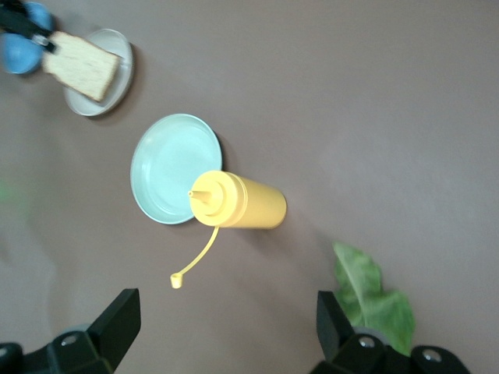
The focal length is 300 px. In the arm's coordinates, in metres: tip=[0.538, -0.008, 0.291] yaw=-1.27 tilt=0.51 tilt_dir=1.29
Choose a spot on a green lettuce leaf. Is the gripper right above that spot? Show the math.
Green lettuce leaf: at (369, 307)
Going straight down, the gripper lands at: (329, 258)
Error right in the picture ≈ 0.051 m
Error up in the picture ≈ -0.058 m
Picture right, in the arm's axes = (cos(yaw), sin(yaw)) = (cos(-1.27), sin(-1.27)) = (0.296, -0.955)
Picture up, in the arm's axes = (-sin(yaw), cos(yaw)) = (0.955, 0.296)
Move = error right × picture right + error up × picture up = 0.051 × (0.296, -0.955) + (-0.058) × (0.955, 0.296) = (-0.040, -0.066) m
New position = tip + move = (0.538, -0.008) + (-0.040, -0.066) = (0.498, -0.074) m
Length of the move = √((-0.040)² + (-0.066)²) = 0.077 m
Lined up (within 0.02 m)? 0.077 ≥ 0.02, so no
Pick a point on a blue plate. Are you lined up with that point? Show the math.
Blue plate: at (179, 148)
Going straight down, the gripper lands at: (329, 258)
Error right in the picture ≈ -0.262 m
Error up in the picture ≈ 0.194 m
Picture right, in the arm's axes = (cos(yaw), sin(yaw)) = (cos(-1.27), sin(-1.27)) = (0.296, -0.955)
Picture up, in the arm's axes = (-sin(yaw), cos(yaw)) = (0.955, 0.296)
Move = error right × picture right + error up × picture up = -0.262 × (0.296, -0.955) + 0.194 × (0.955, 0.296) = (0.108, 0.308) m
New position = tip + move = (0.538, -0.008) + (0.108, 0.308) = (0.646, 0.300) m
Length of the move = √(0.108² + 0.308²) = 0.326 m
Lined up (within 0.02 m)? 0.326 ≥ 0.02, so no
